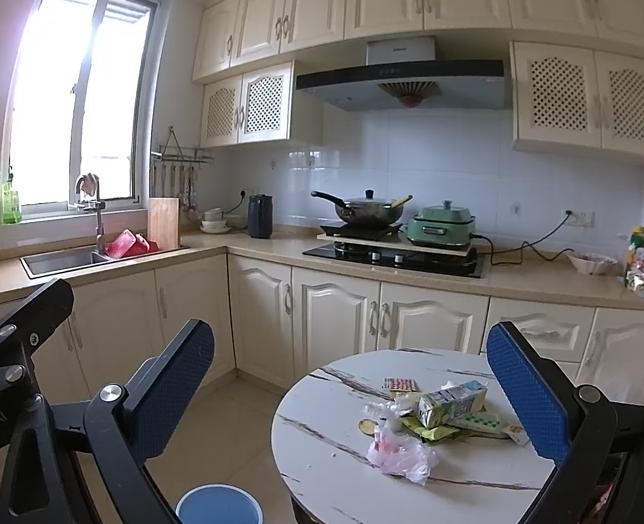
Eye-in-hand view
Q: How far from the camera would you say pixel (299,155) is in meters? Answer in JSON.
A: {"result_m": 1.813}
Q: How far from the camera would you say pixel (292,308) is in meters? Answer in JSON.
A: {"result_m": 1.360}
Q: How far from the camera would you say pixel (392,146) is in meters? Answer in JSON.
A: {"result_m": 1.533}
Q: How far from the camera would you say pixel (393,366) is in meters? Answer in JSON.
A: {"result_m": 0.662}
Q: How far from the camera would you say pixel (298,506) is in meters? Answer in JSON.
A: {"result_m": 0.342}
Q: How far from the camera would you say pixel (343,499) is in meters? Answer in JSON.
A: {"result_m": 0.335}
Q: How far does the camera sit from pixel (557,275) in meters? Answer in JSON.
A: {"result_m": 1.006}
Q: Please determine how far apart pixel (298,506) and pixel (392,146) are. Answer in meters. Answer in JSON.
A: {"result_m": 1.543}
